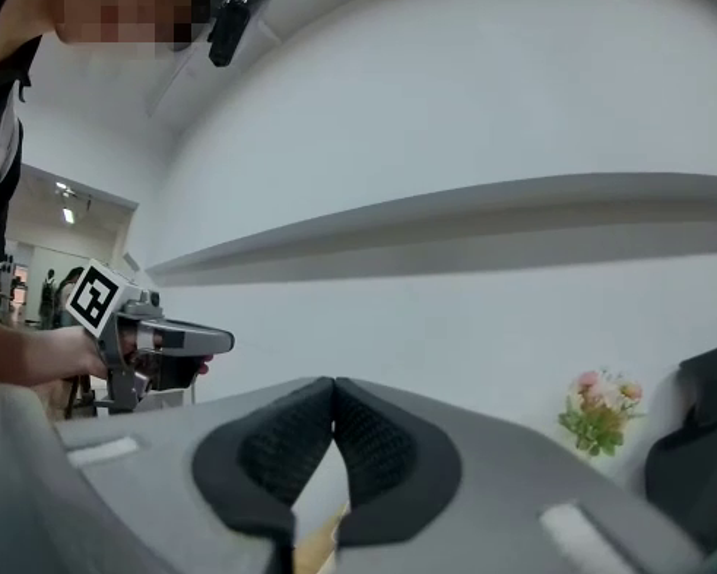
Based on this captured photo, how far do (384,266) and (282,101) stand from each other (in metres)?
0.970

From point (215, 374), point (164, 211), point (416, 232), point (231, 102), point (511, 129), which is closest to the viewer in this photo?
point (511, 129)

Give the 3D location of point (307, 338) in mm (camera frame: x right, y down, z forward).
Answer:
(-183, 188, 779)

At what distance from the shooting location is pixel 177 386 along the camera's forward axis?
220mm

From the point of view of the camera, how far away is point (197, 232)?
0.989 meters

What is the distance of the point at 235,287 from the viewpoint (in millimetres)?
1014

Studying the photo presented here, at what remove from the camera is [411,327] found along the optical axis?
0.626m

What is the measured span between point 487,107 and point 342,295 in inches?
27.72

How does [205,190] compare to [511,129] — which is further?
[205,190]

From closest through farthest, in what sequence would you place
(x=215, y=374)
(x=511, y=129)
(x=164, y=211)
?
(x=511, y=129)
(x=215, y=374)
(x=164, y=211)

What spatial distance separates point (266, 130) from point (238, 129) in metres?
0.355

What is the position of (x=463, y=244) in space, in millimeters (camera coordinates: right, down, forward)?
(300, -116, 593)

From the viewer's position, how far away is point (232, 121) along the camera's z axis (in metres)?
1.058

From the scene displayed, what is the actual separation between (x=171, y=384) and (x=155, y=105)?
2.995 m

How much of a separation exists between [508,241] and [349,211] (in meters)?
0.447

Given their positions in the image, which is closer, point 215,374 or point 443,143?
point 443,143

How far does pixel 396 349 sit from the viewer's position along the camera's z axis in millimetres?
635

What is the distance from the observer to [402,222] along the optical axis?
661 mm

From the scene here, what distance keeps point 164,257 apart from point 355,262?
57.80 inches

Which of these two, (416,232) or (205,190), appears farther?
(205,190)

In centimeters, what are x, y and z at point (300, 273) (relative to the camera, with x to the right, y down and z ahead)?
(-22.7, -5.0, 83.4)

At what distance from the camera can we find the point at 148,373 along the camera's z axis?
19.6 cm

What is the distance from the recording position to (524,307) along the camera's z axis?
0.503 metres
